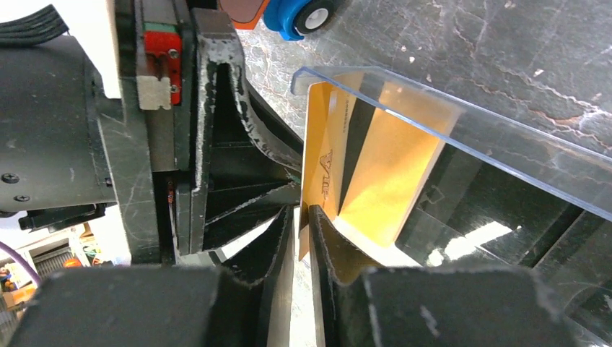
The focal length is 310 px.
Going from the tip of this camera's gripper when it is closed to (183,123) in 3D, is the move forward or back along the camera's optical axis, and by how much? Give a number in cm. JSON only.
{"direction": "back", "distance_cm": 6.0}

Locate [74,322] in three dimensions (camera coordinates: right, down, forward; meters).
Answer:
(-0.023, 0.015, 0.030)

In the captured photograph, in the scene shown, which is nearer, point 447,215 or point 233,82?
point 233,82

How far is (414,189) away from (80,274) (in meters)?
0.15

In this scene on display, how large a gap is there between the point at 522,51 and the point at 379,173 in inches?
3.24

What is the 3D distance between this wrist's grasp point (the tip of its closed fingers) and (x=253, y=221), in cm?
2.6

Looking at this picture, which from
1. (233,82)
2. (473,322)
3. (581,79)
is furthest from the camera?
(581,79)

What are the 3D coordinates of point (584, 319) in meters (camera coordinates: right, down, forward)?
(0.125, 0.065, 0.138)

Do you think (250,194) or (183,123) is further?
(250,194)

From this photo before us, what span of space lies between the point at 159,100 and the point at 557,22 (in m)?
0.15

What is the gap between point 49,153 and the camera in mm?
85

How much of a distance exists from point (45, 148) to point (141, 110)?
3.5 centimetres

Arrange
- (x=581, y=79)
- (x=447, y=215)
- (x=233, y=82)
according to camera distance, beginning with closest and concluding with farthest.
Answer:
(x=233, y=82), (x=581, y=79), (x=447, y=215)

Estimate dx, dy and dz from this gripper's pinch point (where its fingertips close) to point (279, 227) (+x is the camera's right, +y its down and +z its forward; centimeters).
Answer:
(-0.8, 0.1, -4.0)

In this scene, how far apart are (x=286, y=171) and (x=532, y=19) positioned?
0.12 meters

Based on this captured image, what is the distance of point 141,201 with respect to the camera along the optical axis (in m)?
0.09

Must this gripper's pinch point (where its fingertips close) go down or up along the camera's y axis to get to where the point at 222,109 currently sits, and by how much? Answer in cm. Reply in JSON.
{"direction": "up", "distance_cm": 3.8}

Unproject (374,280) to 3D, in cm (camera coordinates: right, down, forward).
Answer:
(0.7, 1.1, 3.3)

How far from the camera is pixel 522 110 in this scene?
0.442ft

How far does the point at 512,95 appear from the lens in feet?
0.45

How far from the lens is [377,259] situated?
20.5cm

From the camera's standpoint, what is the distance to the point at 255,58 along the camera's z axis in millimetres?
240

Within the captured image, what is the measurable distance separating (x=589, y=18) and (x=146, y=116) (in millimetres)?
156

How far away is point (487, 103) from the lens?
5.63 inches

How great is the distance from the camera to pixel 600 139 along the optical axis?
4.75 inches

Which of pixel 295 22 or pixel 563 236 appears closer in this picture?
pixel 563 236

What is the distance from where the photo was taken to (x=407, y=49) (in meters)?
0.16
